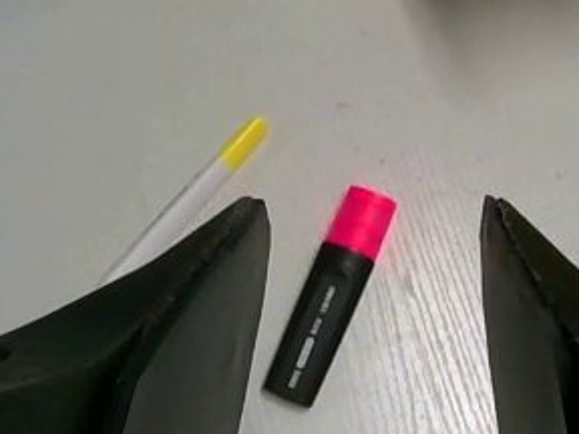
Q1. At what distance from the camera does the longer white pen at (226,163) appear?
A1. It's 15.6 inches away.

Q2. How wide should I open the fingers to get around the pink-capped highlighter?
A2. 1.0 inches, roughly.

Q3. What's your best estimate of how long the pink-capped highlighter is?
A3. My estimate is 4.2 inches.

